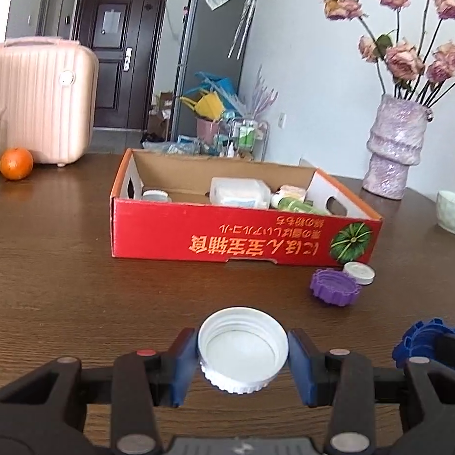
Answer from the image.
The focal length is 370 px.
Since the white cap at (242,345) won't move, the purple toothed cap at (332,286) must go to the left in the image to meet it.
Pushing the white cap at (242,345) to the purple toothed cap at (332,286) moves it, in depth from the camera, farther
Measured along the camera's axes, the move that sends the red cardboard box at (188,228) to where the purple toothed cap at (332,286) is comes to 5.9 in right, 2.4 in down and 0.3 in back.
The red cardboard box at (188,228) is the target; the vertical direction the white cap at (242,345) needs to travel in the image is up.
